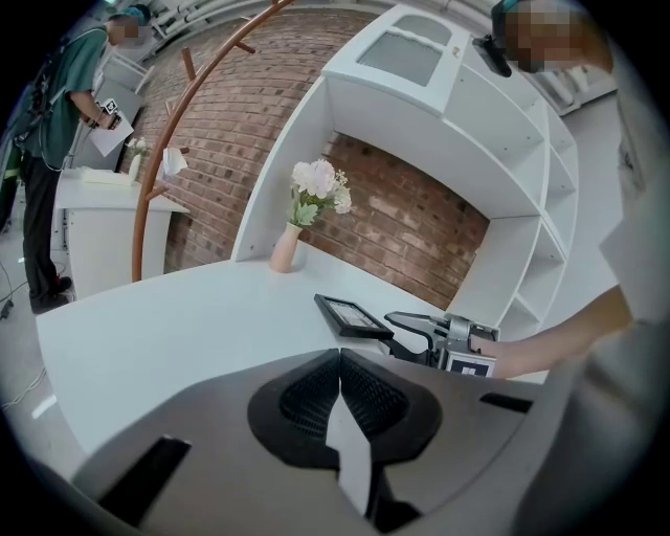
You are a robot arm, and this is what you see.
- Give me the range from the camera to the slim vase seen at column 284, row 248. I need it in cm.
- 39.5 cm.
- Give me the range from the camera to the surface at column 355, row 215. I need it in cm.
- 58.9 cm.
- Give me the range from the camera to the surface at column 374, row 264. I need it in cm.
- 62.4 cm.
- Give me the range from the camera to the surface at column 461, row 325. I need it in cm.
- 19.1 cm.
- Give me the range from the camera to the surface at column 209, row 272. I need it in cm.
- 25.6 cm.
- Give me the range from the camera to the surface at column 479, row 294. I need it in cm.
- 40.7 cm.
